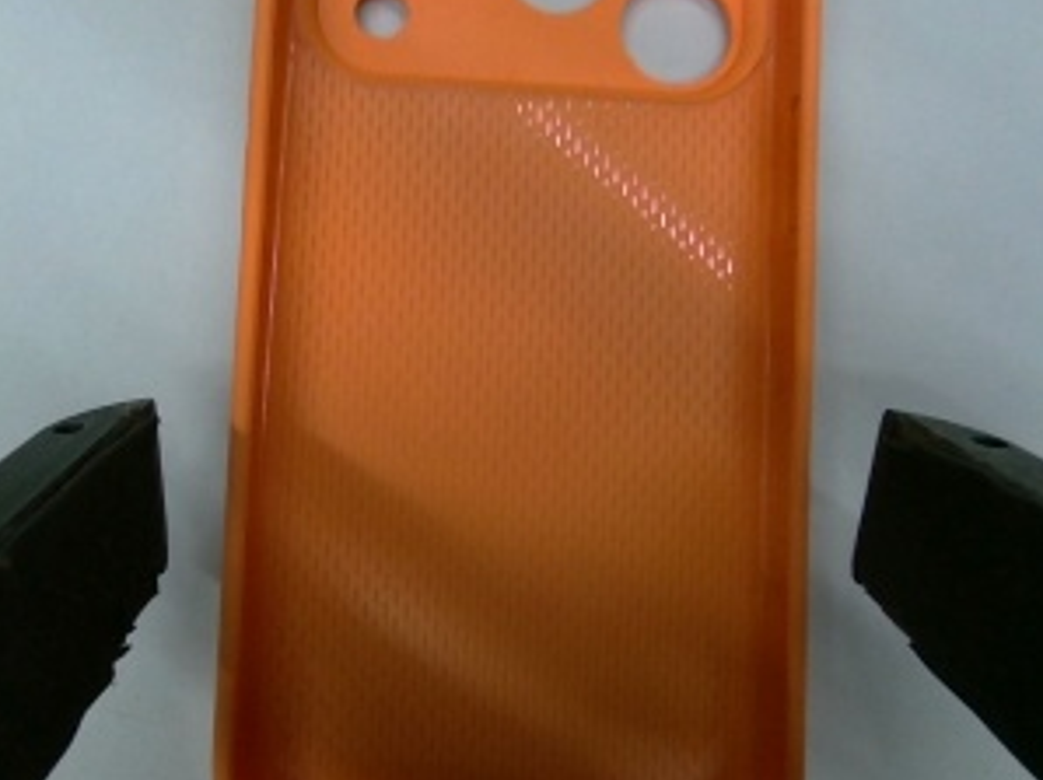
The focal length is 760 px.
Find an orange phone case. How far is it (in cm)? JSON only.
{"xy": [523, 390], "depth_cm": 10.4}
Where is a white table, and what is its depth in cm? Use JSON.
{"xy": [5, 180], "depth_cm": 10.7}
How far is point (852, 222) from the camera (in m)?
0.108
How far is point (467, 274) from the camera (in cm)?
10.5
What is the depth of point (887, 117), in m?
0.108
